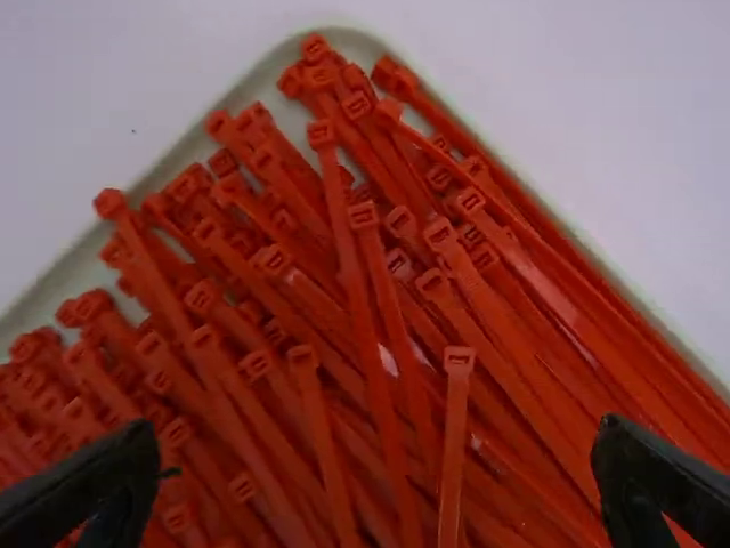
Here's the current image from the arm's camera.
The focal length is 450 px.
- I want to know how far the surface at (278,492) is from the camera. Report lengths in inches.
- 5.7 inches.
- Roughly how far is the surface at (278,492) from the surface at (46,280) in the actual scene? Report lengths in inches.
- 4.6 inches.
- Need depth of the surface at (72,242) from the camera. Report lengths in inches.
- 6.5 inches.
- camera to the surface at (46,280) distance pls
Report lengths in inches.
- 6.5 inches.
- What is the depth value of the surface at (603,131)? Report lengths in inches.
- 6.4 inches.
